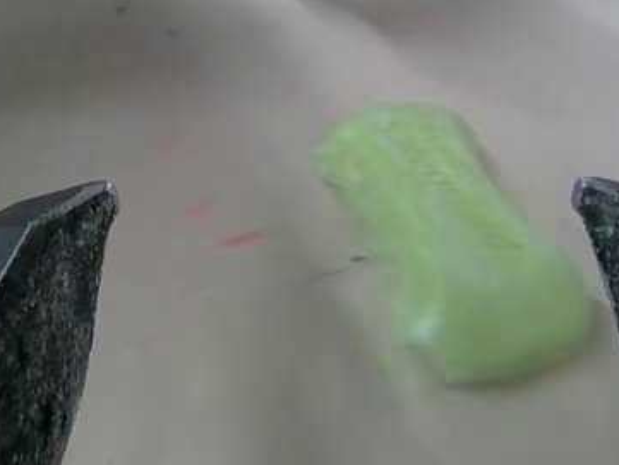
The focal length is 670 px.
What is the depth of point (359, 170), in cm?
18.6
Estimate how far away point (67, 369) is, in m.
0.081
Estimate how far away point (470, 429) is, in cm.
13.9
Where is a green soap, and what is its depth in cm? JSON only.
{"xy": [492, 301], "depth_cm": 14.7}
